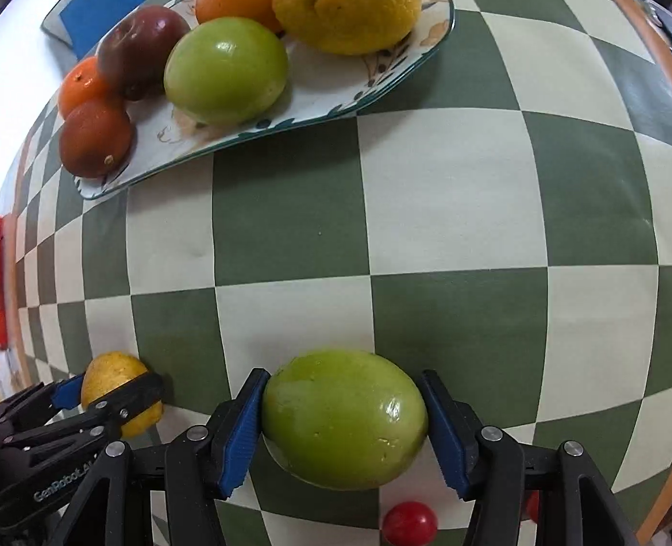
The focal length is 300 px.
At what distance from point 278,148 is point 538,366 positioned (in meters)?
0.160

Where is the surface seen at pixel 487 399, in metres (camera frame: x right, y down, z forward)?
(0.068, 0.056, 0.112)

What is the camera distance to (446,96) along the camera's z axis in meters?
0.114

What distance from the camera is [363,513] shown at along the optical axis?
12.8cm

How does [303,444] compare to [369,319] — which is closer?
[303,444]

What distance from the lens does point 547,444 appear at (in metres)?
0.103

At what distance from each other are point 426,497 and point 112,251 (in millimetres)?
257

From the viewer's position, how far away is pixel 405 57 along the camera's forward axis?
98 millimetres

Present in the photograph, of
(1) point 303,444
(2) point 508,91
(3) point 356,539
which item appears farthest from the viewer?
(3) point 356,539

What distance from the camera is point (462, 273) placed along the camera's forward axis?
11.6 centimetres

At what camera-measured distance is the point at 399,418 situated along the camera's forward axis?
80 mm

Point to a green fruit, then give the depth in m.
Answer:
(345, 419), 0.078 m

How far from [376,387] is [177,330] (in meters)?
0.127

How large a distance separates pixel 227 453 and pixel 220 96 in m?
0.121

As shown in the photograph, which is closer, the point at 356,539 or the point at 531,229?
the point at 531,229

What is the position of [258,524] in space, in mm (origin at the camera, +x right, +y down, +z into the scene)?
(-57, 174, 147)

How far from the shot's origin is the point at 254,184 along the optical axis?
0.139 meters

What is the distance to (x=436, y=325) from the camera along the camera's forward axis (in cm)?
11.9
